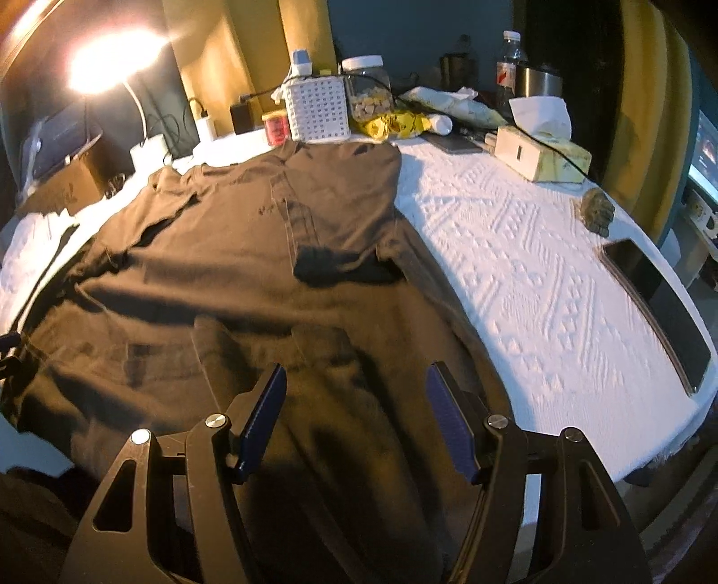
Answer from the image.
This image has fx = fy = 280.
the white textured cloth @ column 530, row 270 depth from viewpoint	17.5 cm.
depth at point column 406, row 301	16.1 cm.
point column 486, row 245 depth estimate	19.8 cm.
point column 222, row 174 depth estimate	34.3 cm.
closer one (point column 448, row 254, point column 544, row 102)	Point column 448, row 254.
